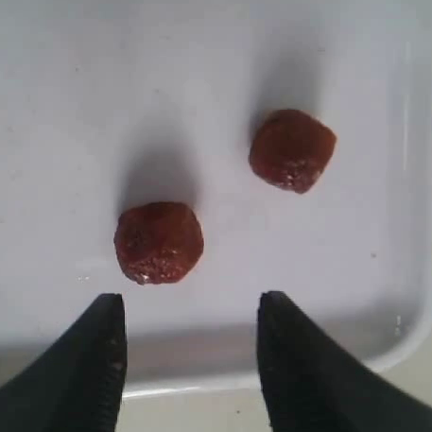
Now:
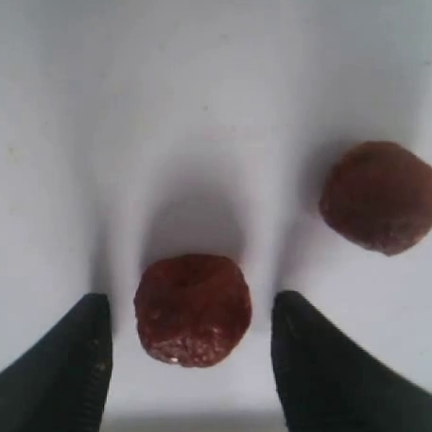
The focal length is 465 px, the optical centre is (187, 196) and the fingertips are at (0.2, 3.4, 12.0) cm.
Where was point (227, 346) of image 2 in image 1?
[185, 266]
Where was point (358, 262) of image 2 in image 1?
[277, 201]
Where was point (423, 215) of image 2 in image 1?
[318, 159]
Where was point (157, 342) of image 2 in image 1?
[132, 263]
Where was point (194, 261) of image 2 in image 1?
[158, 207]
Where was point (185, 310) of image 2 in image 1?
[151, 239]
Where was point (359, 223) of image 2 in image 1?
[275, 169]
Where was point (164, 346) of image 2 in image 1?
[137, 266]
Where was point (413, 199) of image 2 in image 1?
[309, 148]
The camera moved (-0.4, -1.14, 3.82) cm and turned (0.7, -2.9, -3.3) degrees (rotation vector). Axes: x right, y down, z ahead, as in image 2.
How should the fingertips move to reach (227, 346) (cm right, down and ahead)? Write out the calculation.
In image 1: (185, 266)
Lens distortion: small
Corrected for the turn = (185, 266) rotated by (-0.7, 2.9, 3.3) degrees = (204, 272)
Parallax in y = 272 - 346 = -74 px
Pixels from centre = 272 - 196 = 76 px
Depth = (focal length * move down - pixels from centre * move ahead) / parallax = (465 * (-1.14) - 76 * 3.82) / (-74) = (-530.1 - 290.32) / (-74) = -820.42 / (-74) = 11.1 cm
Right of the camera = (x - centre x) * depth / focal length = (227 - 187) * 11.1 / 465 = 1.0 cm
Down from the camera = (y - centre y) * depth / focal length = (346 - 196) * 11.1 / 465 = 3.6 cm
From the fingertips = (right, down, depth) - fingertips = (1.0, 3.6, 11.1) - (0.2, 3.4, 12.0) = (0.8, 0.2, -0.9) cm
Would the fingertips close on that exact spot? yes
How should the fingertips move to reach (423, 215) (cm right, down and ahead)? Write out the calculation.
In image 1: (318, 159)
Lens distortion: small
Corrected for the turn = (318, 159) rotated by (-0.7, 2.9, 3.3) degrees = (345, 173)
Parallax in x = 345 - 423 = -78 px
Pixels from centre = 345 - 187 = 158 px
Depth = (focal length * move right - pixels from centre * move ahead) / parallax = (465 * (-0.4) - 158 * 3.82) / (-78) = (-186 - 603.56) / (-78) = -789.56 / (-78) = 10.1 cm
Right of the camera = (x - centre x) * depth / focal length = (423 - 187) * 10.1 / 465 = 5.1 cm
Down from the camera = (y - centre y) * depth / focal length = (215 - 196) * 10.1 / 465 = 0.4 cm
From the fingertips = (right, down, depth) - fingertips = (5.1, 0.4, 10.1) - (0.2, 3.4, 12.0) = (4.9, -3.0, -1.9) cm
Would the fingertips close on that exact spot? no
